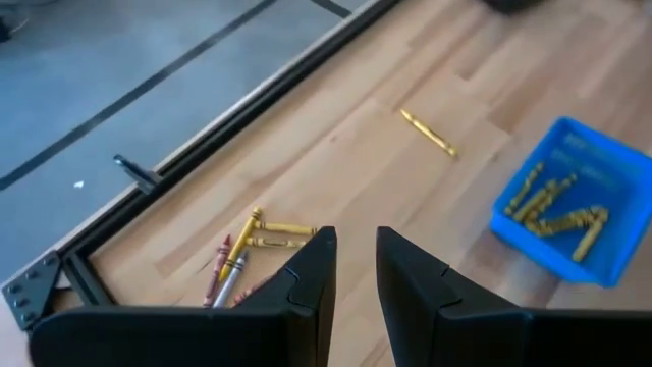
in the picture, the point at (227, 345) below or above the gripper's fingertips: below
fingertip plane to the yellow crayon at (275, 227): 10 inches
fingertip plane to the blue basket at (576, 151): 11 inches
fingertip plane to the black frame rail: 8 inches
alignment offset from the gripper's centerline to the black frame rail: left 13 inches, then down 7 inches
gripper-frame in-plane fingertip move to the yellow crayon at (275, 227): left 3 inches, then down 5 inches
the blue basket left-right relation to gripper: right
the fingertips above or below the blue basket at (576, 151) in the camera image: below
